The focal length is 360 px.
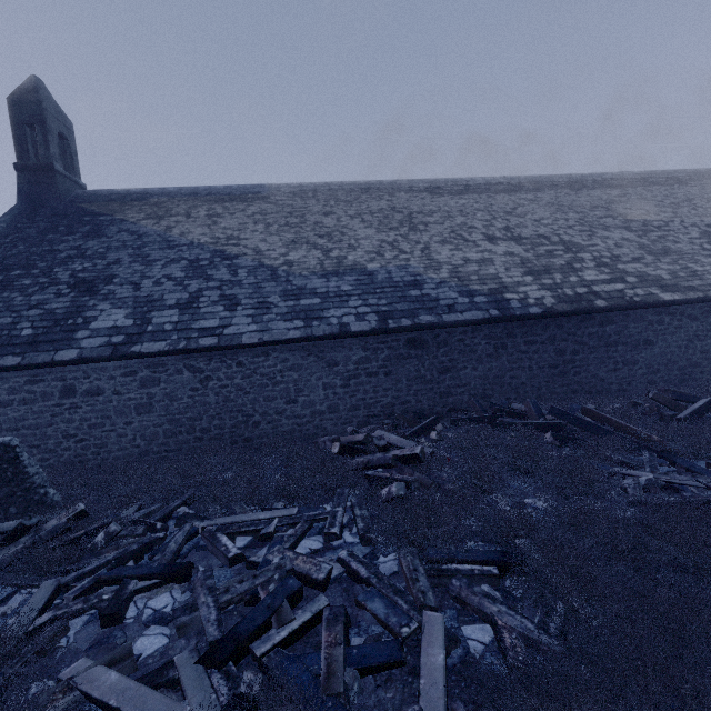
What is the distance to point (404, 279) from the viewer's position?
1043 centimetres

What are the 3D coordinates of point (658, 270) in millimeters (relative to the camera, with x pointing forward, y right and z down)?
(11234, 9567, -2686)

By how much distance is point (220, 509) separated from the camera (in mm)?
5961

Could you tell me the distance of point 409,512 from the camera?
4871 millimetres

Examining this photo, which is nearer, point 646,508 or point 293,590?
point 293,590

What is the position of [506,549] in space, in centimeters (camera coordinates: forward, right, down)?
(447, 189, 244)

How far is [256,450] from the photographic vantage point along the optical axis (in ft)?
28.1

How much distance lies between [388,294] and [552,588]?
24.9 ft

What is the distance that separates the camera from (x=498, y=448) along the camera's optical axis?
6.95m

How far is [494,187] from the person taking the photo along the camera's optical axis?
1577cm

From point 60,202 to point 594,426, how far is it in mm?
17849

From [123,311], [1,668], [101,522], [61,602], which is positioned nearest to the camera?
[1,668]

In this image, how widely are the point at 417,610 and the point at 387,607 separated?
304 mm

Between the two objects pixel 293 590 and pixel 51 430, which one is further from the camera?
pixel 51 430

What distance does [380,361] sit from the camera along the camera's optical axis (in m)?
9.22

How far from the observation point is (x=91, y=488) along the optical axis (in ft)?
23.8

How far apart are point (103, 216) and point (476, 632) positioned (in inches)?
601

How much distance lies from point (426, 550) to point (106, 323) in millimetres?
8860

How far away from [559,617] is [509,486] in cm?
265

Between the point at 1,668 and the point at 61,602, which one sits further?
the point at 61,602

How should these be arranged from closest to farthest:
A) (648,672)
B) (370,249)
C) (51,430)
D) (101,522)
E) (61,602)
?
(648,672)
(61,602)
(101,522)
(51,430)
(370,249)

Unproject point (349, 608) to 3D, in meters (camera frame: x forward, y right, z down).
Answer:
(3.75, -0.06, 2.67)

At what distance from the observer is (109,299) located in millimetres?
9383
